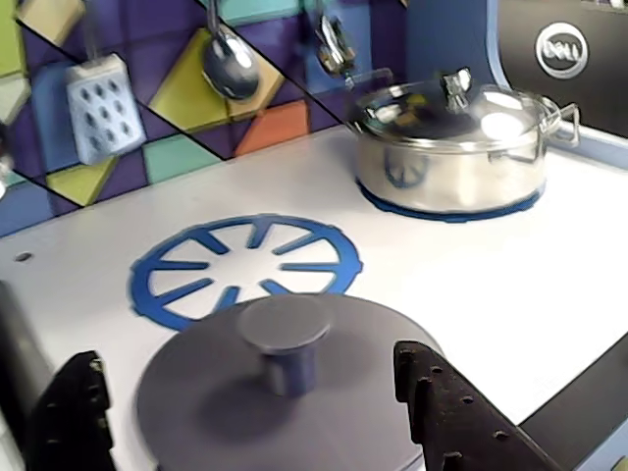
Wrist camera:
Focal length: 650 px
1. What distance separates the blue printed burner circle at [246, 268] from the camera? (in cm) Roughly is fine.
about 28 centimetres
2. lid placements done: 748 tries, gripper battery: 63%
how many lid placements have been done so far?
748 tries
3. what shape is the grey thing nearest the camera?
it's a flat round disc with a knob sticking up in the middle.
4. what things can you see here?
a pot, a grey lid, burner markings, hanging utensils
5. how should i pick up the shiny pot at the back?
hold both side handles and keep it level
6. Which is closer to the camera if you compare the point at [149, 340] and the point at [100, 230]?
the point at [149, 340]
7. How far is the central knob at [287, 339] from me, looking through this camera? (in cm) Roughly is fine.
about 18 centimetres
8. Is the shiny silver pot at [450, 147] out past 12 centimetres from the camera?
yes
